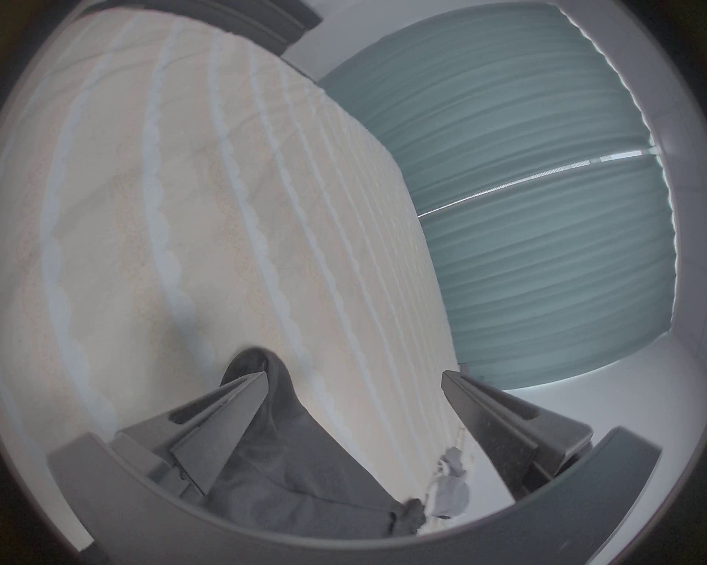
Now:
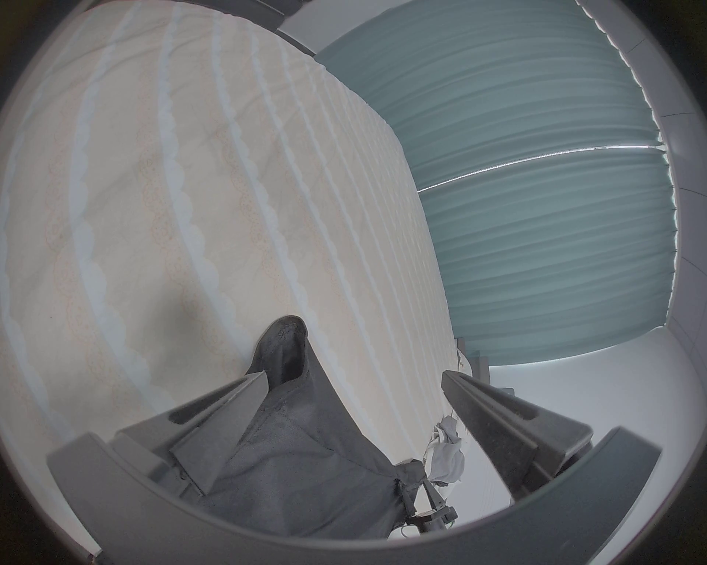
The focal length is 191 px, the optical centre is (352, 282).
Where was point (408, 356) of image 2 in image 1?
[412, 390]
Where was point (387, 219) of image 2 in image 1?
[389, 244]
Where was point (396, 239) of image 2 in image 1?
[398, 265]
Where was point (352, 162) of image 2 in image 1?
[352, 186]
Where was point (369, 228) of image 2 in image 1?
[370, 255]
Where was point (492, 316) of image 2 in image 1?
[496, 340]
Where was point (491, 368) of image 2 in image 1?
hidden
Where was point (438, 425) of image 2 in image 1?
[442, 458]
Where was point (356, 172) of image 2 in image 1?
[357, 196]
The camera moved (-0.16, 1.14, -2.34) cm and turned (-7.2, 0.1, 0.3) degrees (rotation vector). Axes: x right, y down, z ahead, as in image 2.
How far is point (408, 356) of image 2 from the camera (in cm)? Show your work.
In image 1: (412, 390)
Lens distortion: too large to triangulate
Depth by eye ~ 42.5 cm
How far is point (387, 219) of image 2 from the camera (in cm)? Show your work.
In image 1: (389, 244)
Lens distortion: small
Without the rotation = (389, 244) rotated by (7.2, -0.1, -0.3) degrees = (390, 218)
Shift in x = 390 - 387 = 3 px, too small to triangulate
Depth by eye ~ 46.8 cm
